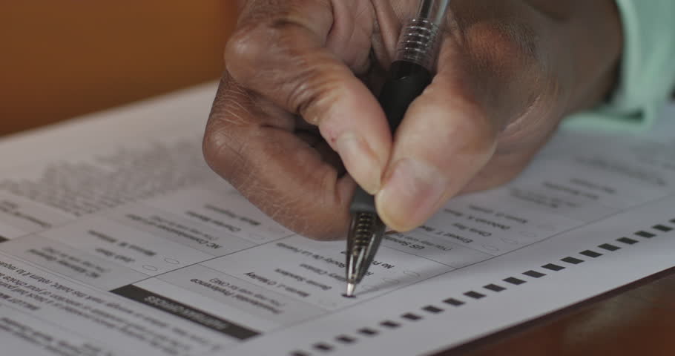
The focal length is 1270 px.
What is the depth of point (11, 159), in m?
0.459
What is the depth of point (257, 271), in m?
0.344
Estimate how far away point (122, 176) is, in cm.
43.7
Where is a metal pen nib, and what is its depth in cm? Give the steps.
Location: (362, 246)
Edge pixels: (349, 296), (371, 212)
Size in pixels = sqrt((371 - 349)^2 + (296 - 212)^2) = 87 px
True size: about 2.2 cm
Distance = focal length * true size / size in pixels = 1270 * 2.2 / 87 = 32.1 cm
